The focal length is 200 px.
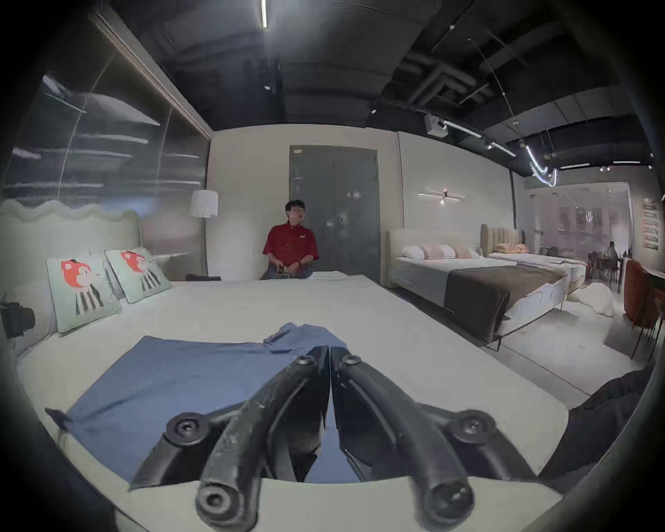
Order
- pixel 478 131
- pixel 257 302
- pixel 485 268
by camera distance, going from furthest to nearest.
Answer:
pixel 478 131 > pixel 485 268 > pixel 257 302

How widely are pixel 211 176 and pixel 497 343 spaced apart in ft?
13.653

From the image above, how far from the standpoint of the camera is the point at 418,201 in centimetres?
311.7

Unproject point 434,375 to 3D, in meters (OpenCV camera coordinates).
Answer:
(0.226, 0.241, 0.354)

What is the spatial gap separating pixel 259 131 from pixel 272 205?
4.409 feet

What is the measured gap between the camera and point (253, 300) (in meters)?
0.903

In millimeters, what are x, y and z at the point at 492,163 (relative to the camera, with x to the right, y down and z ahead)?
(3850, -2463, 3254)

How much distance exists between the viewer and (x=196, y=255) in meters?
2.373

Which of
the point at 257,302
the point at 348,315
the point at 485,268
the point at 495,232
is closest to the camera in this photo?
the point at 348,315

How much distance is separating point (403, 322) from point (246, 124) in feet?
11.992

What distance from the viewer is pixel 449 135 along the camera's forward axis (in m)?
3.048

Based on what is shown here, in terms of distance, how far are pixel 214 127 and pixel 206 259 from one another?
2.330 meters

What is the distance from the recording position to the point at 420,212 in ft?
10.335

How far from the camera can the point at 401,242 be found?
115.96 inches

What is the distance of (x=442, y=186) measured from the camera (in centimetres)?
313.6

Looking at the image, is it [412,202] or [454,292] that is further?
[412,202]

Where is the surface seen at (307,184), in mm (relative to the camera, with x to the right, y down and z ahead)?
(-378, -1274, 2869)

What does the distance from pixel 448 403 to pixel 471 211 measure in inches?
167.10

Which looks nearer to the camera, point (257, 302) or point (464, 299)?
point (257, 302)

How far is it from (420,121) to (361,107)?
5.116ft

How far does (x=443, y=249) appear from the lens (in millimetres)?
2703

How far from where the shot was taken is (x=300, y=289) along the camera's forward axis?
1.128 metres

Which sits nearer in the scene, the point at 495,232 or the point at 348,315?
the point at 348,315
